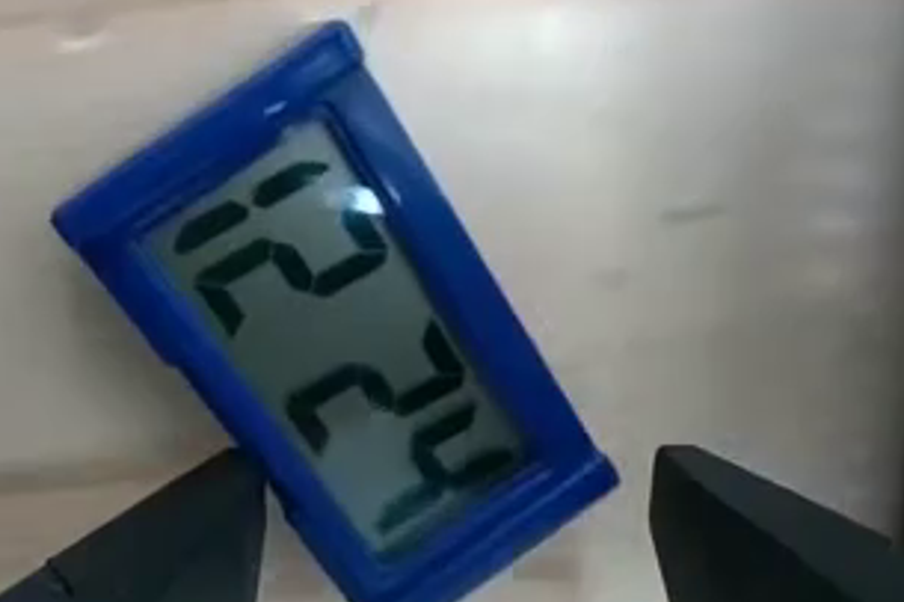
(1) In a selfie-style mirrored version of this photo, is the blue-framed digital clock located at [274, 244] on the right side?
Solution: Yes
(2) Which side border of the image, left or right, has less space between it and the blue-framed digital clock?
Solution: Left
